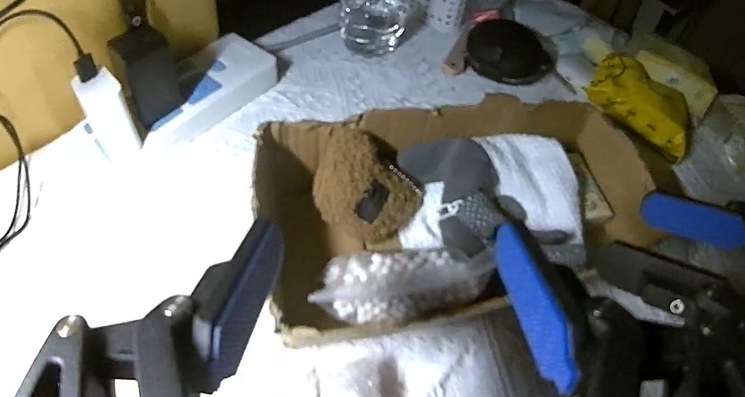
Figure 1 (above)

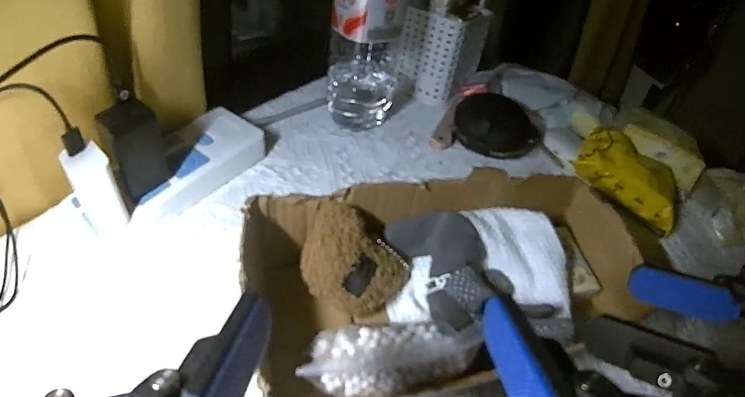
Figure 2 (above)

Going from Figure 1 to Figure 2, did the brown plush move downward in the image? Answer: yes
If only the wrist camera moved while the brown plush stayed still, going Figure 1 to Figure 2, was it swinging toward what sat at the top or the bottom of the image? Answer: the top
